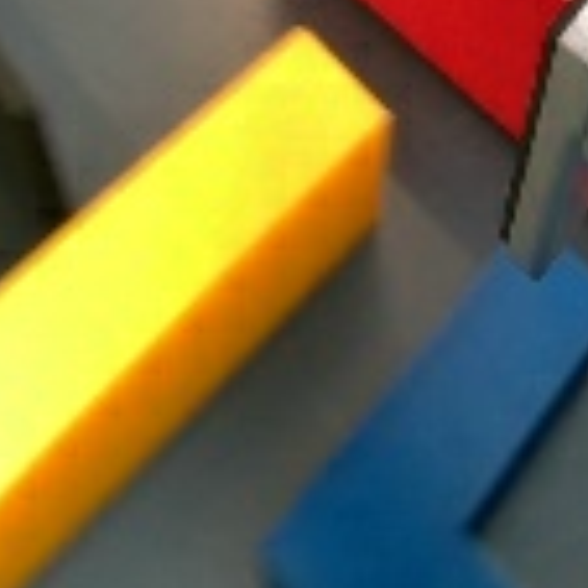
- What's the length of the vector from the surface at (x=247, y=351) to the surface at (x=294, y=392), in inches? Use a full sentence.
- The real-world distance between the surface at (x=247, y=351) and the surface at (x=294, y=392) is approximately 0.7 in.
- Report the depth value at the surface at (x=294, y=392). Measure in inches. Use a full sentence.
- The z-distance from the camera to the surface at (x=294, y=392) is 9.3 in.
- Compare the depth of the surface at (x=247, y=351) and the surface at (x=179, y=2); which is closer to the camera? Use a full sentence.
- Of the surface at (x=247, y=351) and the surface at (x=179, y=2), the lower depth value goes to the surface at (x=247, y=351).
- What is the distance between the camera and the surface at (x=512, y=13), in inches? Use a full sentence.
- The image puts the surface at (x=512, y=13) at a depth of 9.4 in.
- Estimate the camera's range to the surface at (x=450, y=127). Measure in inches. Tell me briefly.
- The depth at the surface at (x=450, y=127) is 10.7 in.
- How far does the surface at (x=226, y=496) lie from the point of view of this shot, in inches? Use a full sentence.
- The camera sees the surface at (x=226, y=496) at a depth of 8.8 in.
